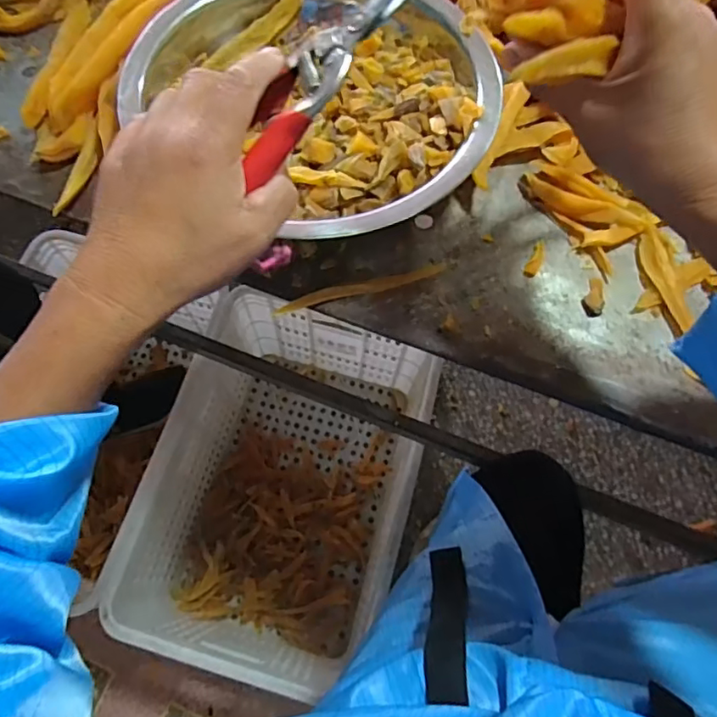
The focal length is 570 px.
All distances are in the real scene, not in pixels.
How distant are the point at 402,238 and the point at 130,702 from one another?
0.95m

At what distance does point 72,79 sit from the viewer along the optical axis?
44.0cm

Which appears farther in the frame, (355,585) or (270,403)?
(270,403)

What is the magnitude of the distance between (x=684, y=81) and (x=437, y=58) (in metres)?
0.25

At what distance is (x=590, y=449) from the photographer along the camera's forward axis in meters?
1.16

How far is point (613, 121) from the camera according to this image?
258 mm

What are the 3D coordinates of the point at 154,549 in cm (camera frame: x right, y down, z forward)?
(-30.7, 28.4, 87.3)

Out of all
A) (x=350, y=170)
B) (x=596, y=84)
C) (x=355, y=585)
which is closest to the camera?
(x=596, y=84)

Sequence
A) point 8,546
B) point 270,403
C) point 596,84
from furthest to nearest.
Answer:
1. point 270,403
2. point 596,84
3. point 8,546

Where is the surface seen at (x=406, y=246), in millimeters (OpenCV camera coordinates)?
(37, -88, 442)

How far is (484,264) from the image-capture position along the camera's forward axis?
43.5 cm

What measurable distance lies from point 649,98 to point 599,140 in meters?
0.03

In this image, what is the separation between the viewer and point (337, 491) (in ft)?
3.58

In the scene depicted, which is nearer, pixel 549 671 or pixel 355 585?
pixel 549 671

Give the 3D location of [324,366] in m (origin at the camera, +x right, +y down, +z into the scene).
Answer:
(-0.069, 0.015, 1.144)

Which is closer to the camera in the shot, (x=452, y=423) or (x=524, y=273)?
(x=524, y=273)

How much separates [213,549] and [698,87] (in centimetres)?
97.4

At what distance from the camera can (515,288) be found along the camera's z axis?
429 millimetres

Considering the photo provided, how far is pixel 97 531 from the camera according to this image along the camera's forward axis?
989 mm

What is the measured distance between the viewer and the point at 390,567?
78.9 centimetres

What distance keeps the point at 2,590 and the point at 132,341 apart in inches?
4.36

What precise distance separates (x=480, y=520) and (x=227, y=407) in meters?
0.58

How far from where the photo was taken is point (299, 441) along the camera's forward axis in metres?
1.12
